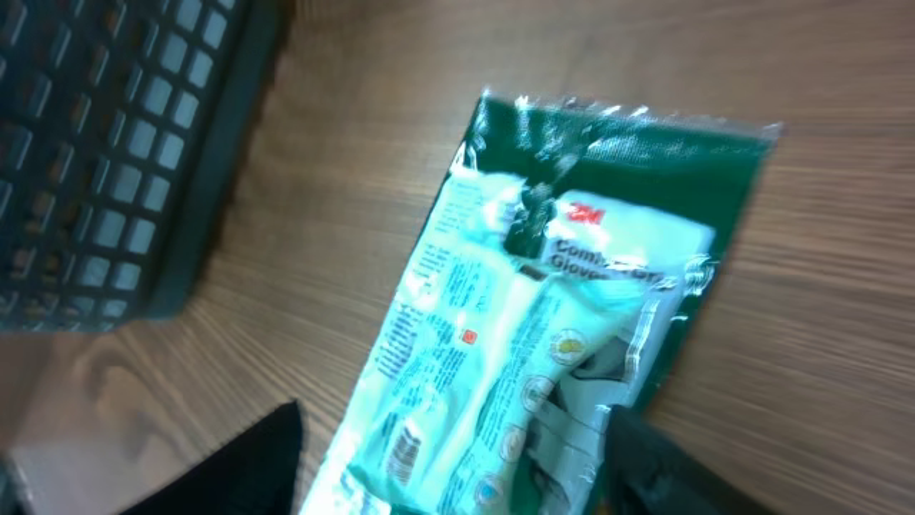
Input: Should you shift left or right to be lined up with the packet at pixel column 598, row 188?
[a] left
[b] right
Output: b
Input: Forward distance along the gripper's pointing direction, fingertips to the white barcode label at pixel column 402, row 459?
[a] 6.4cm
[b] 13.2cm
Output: a
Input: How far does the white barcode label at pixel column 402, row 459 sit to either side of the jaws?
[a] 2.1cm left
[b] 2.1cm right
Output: a
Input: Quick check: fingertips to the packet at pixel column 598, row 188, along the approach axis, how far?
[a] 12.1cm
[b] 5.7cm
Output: a
